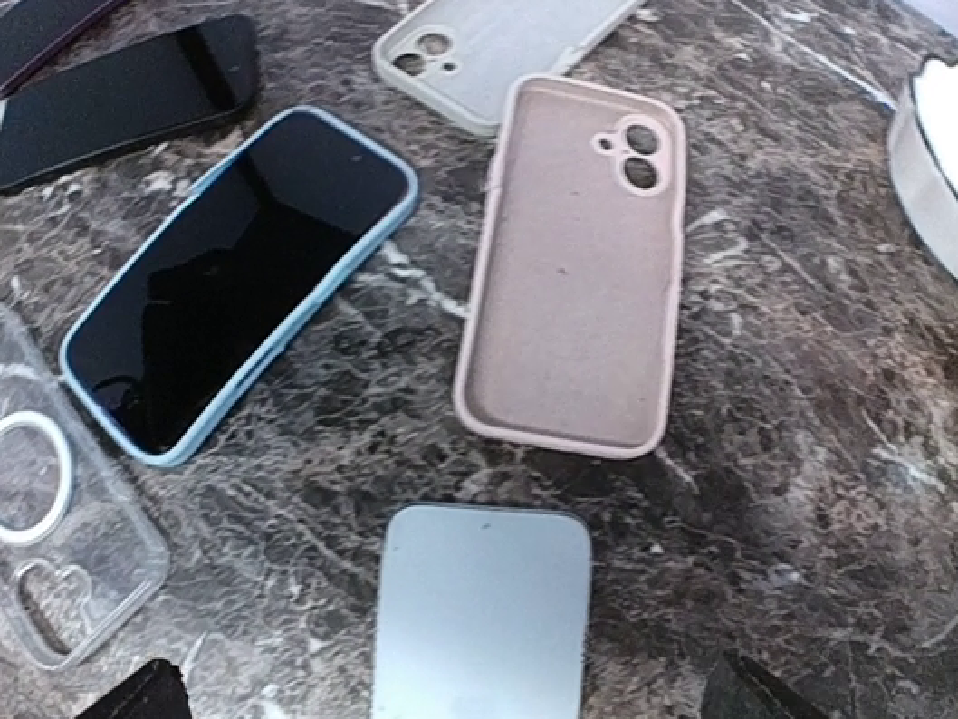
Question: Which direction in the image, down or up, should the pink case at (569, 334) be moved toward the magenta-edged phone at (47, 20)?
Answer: up

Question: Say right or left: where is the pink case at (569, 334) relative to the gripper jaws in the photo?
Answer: right

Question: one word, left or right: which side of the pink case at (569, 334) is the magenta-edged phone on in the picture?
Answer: left

